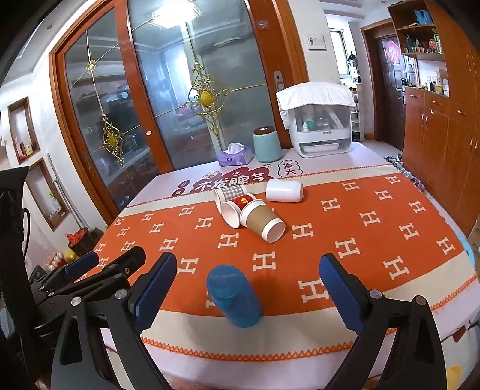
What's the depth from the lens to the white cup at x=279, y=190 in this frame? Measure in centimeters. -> Around 48.6 cm.
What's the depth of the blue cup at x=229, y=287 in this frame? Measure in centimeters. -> Around 21.9 cm.
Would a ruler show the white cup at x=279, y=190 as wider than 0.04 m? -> yep
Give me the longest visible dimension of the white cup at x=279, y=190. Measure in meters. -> 0.098 m or so.
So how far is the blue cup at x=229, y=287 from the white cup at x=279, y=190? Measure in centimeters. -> Looks like 32.3 cm.
